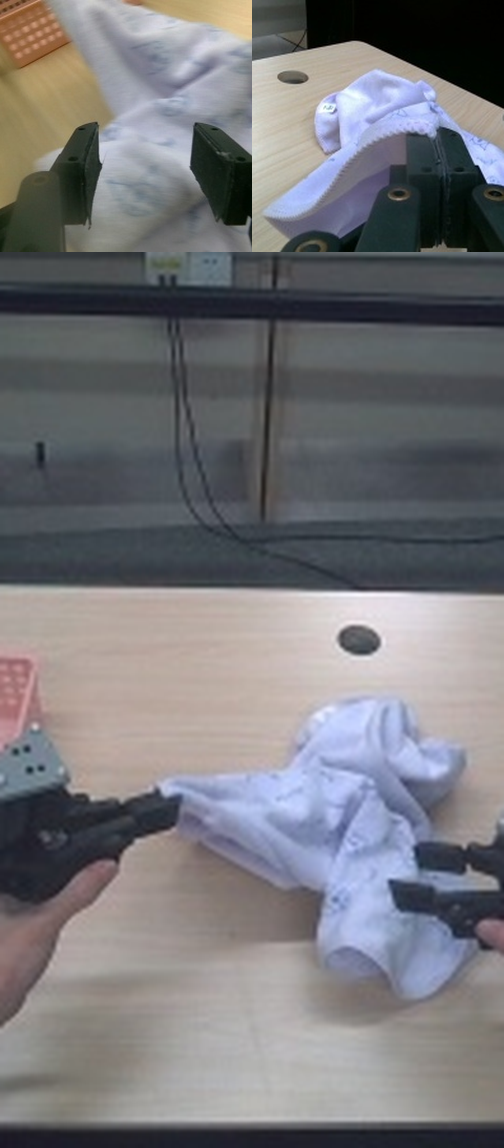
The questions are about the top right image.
Let me know the depth of the tiny white size tag at (327, 108). Use cm. Format: JSON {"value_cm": 36.6}
The tiny white size tag at (327, 108) from the spot at (260, 202), distance? Use cm. Format: JSON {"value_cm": 14.1}
Along the viewing direction, how far away is the spot at (260, 202)? Use cm. Format: JSON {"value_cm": 27.5}
Say the depth of the spot at (271, 152). Use cm. Format: JSON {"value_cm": 33.3}
Work out how much farther the spot at (337, 24) lies from the camera than the spot at (310, 204) does. Use cm. Format: JSON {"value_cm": 126.9}
